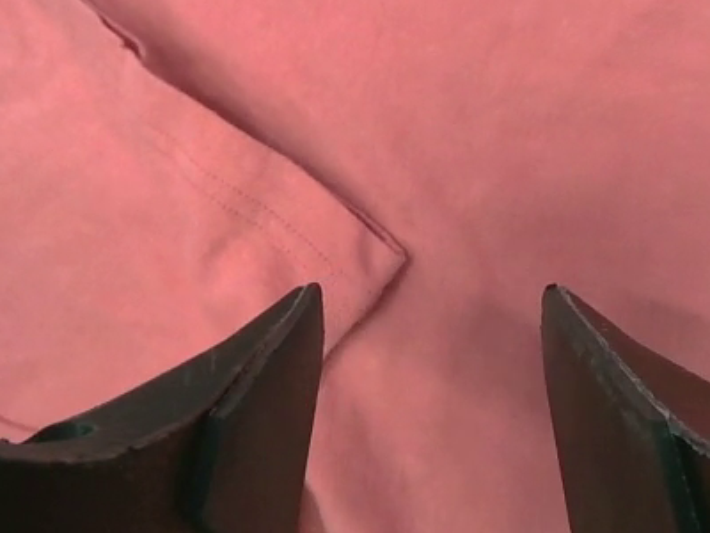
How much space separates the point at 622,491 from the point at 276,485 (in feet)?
0.170

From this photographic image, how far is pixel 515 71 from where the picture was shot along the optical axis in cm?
18.0

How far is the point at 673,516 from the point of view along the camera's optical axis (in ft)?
0.215

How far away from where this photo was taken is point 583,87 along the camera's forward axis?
17.2 centimetres

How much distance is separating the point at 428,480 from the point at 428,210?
0.252 ft

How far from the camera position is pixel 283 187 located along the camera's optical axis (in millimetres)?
215

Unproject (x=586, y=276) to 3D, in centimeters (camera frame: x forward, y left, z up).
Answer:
(17.6, -6.0, -0.3)

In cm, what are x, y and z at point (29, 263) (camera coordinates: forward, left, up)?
(26.5, 11.6, 0.1)

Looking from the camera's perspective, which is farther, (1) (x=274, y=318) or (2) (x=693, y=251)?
(2) (x=693, y=251)

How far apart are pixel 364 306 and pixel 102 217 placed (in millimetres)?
102

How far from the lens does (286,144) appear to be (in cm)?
21.4

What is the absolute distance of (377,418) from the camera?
0.681ft

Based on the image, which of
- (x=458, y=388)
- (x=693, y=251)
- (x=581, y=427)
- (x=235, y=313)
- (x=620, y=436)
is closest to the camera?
(x=620, y=436)

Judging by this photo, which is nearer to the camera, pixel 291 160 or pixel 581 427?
pixel 581 427

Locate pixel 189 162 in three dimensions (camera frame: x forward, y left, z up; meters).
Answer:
(0.230, 0.053, 0.034)

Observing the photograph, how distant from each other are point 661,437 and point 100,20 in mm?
231

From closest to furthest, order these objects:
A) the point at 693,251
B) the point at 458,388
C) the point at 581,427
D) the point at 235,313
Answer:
the point at 581,427
the point at 693,251
the point at 458,388
the point at 235,313

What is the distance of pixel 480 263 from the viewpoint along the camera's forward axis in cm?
18.9

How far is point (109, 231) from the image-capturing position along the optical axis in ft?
0.811

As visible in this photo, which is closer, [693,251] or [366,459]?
[693,251]

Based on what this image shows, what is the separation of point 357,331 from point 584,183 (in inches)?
3.08

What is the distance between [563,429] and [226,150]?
0.469 feet

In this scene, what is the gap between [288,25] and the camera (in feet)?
0.687
